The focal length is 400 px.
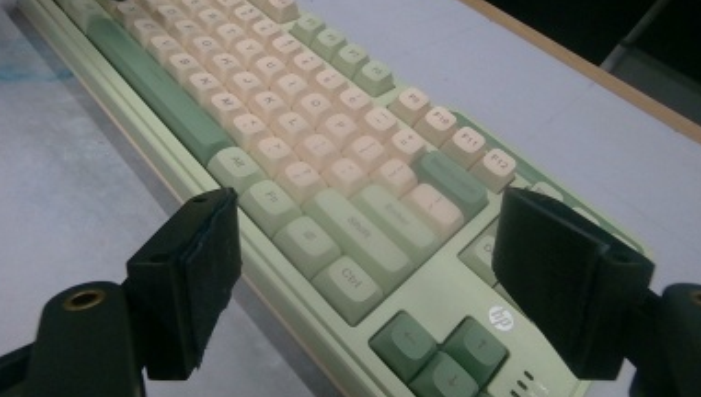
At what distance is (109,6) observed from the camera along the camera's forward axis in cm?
22.5

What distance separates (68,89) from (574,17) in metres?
1.711

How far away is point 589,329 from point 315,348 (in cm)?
9.7

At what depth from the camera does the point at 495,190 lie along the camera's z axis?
0.199 metres

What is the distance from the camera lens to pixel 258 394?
0.141m

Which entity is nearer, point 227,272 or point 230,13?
point 227,272

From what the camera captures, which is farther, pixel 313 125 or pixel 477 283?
pixel 313 125

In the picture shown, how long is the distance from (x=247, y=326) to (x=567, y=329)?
116mm

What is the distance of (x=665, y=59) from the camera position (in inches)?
52.37

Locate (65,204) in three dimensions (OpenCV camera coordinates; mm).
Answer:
(-124, 3, 168)

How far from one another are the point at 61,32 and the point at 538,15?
69.11 inches

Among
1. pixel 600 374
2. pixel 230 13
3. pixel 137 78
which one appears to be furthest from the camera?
pixel 230 13

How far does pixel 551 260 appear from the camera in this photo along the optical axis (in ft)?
0.270

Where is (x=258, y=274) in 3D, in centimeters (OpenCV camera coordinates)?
(-3.6, 3.0, 15.5)

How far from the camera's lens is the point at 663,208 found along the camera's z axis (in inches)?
11.06

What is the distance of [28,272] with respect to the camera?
0.481 feet

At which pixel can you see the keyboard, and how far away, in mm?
(315, 138), 190 mm

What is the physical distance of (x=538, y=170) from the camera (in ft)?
0.709
